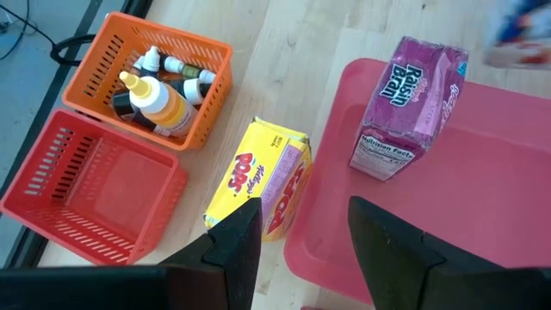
> So how far away from us is the spot at (70, 28) in this picture, in meters?
~1.441 m
> How far back from the lens is the spot at (380, 66), in meters?
~0.231 m
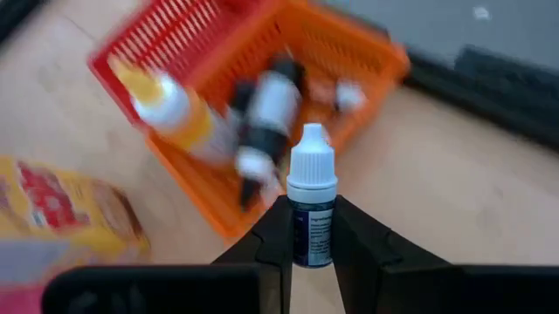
> So how far away from us is the spot at (251, 92) in this picture, in meters?
~0.217 m
> How far back from the lens is the spot at (44, 285), in meters?
~0.184 m
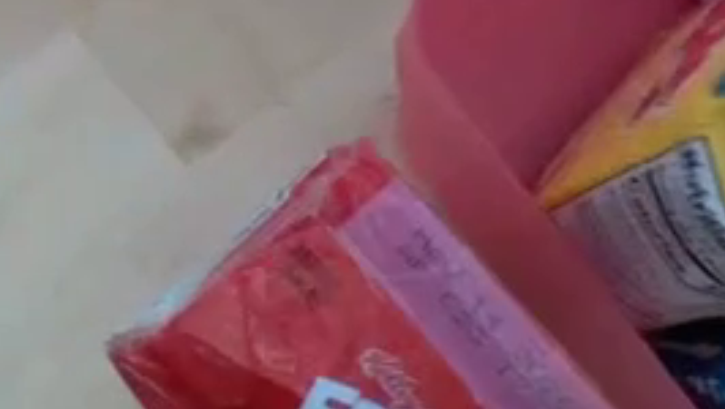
> So how far away from us is the spot at (434, 366) in this picture, in meters?
~0.099 m
> How far back from the lens is the spot at (74, 361), in meters?
~0.207 m
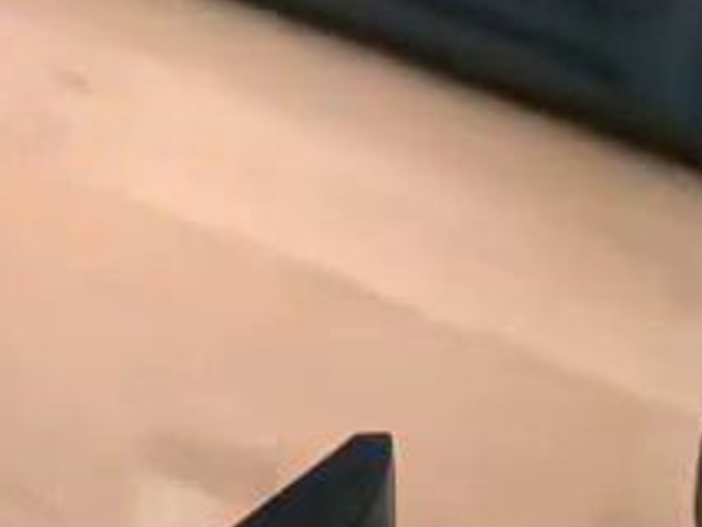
> So how far away from us is the spot at (149, 489) in this picture, in meters?
~0.243 m
> How far back from the lens is the spot at (433, 232), in meters?
~0.268 m
